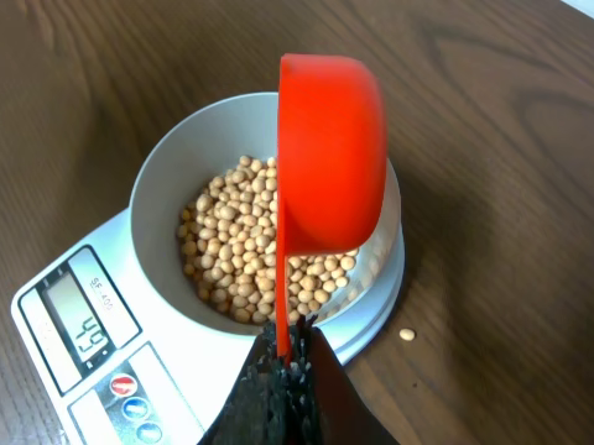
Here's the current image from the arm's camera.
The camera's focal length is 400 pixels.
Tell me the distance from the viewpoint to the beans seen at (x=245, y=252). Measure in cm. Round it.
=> 20 cm
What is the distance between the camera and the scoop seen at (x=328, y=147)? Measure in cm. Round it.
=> 10 cm
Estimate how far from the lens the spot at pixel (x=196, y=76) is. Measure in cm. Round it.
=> 32 cm
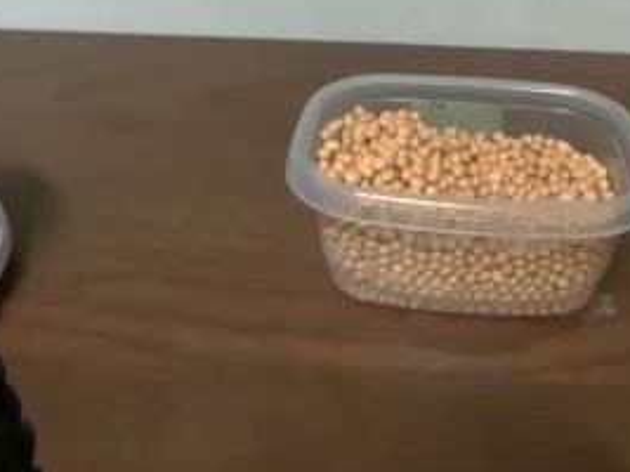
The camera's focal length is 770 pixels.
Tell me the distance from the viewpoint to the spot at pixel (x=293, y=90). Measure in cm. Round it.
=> 54 cm
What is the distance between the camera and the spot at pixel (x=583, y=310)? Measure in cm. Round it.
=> 35 cm
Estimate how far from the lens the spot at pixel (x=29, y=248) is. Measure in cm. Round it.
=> 41 cm
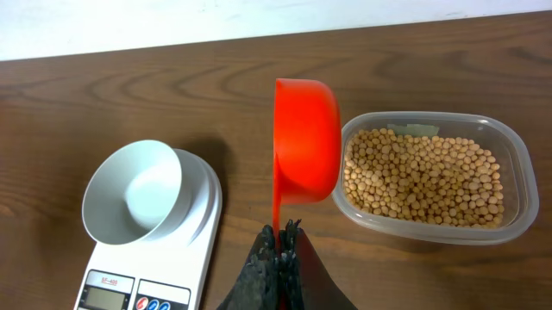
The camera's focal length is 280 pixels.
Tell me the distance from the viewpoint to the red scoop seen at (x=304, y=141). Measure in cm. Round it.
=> 10 cm
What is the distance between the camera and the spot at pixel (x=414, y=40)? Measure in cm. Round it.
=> 41 cm
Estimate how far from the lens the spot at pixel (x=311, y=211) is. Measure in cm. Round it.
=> 32 cm
